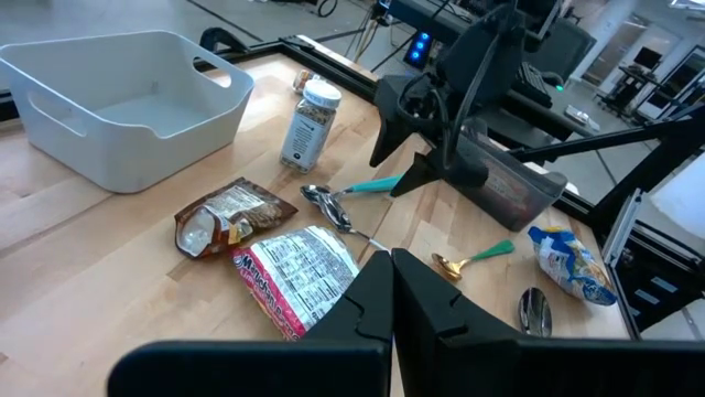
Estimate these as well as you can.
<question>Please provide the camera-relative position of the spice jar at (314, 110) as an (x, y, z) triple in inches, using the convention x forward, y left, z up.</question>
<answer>(16.1, 1.9, 4.1)</answer>
